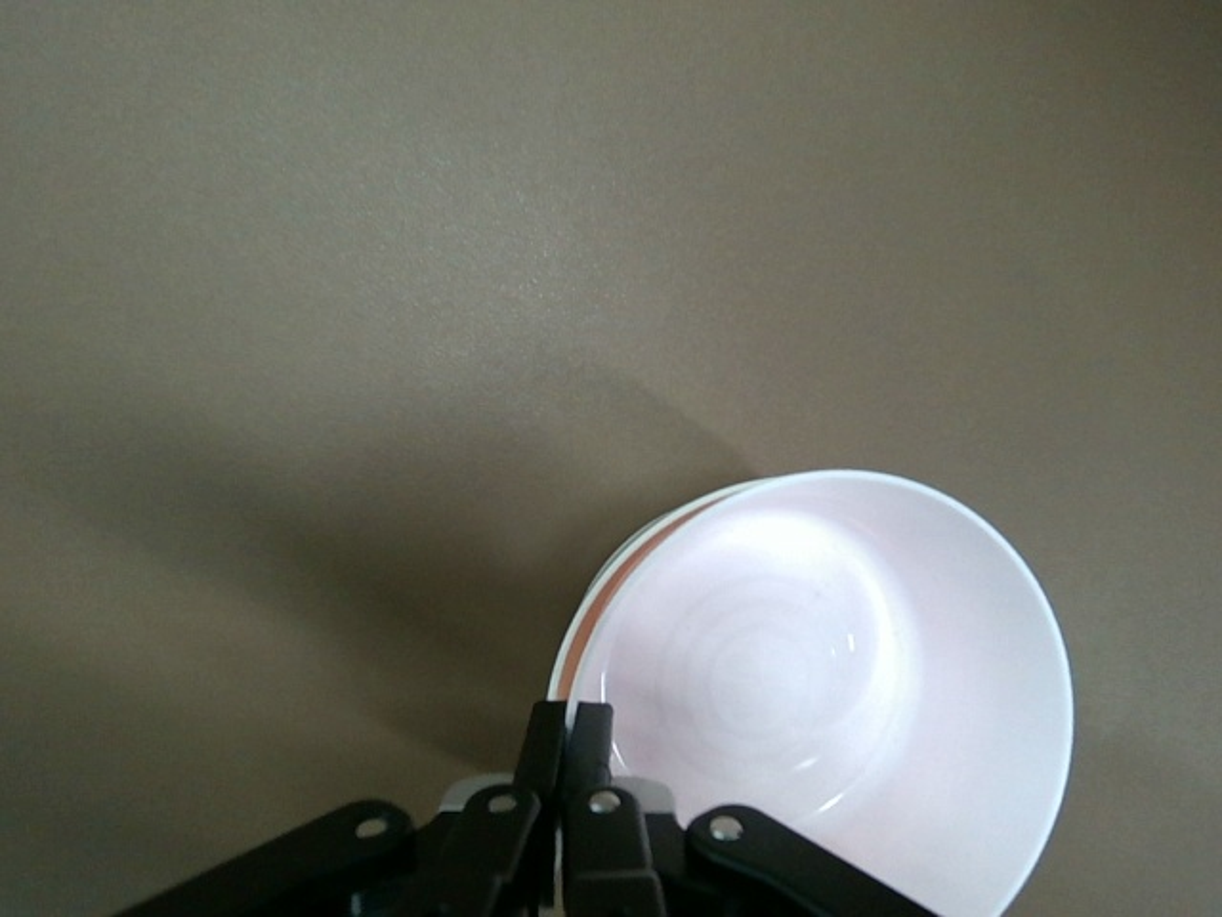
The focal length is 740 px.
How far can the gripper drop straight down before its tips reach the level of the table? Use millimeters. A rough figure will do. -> around 58 millimeters
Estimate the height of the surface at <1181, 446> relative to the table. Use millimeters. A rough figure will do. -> around 0 millimeters
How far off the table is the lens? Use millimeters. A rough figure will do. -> around 213 millimeters
